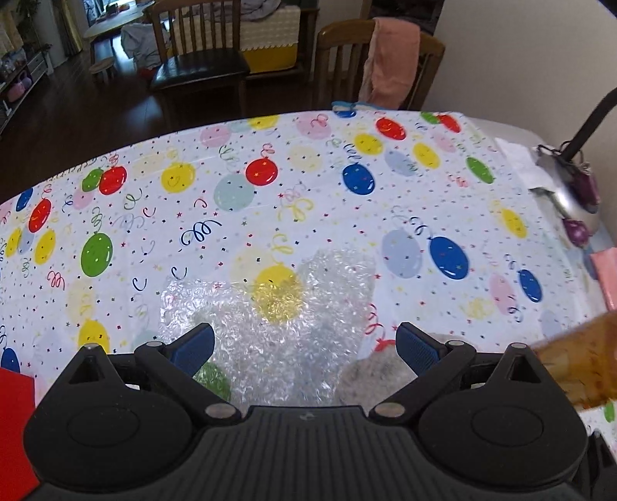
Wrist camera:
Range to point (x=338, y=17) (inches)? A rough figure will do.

52 inches from the camera.

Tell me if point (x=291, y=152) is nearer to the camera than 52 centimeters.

yep

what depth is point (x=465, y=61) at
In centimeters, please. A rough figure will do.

61 centimeters, roughly.

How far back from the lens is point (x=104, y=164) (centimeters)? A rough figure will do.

Its depth is about 30 centimeters.

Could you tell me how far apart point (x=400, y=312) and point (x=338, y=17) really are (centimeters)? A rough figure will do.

Around 186 centimeters, point to point.

